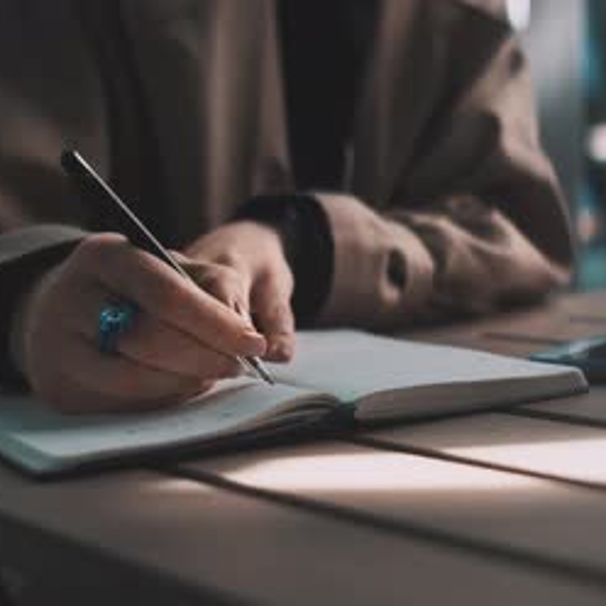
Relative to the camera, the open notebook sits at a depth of 72.6cm.
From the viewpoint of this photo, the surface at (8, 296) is 82.2cm away.
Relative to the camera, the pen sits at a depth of 73.3cm.
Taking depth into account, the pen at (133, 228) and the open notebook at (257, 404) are 8.8cm apart.
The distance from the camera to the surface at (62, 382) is 74.3cm.
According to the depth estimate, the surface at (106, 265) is 74.0cm from the camera.
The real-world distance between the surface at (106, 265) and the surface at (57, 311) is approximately 2.9cm.
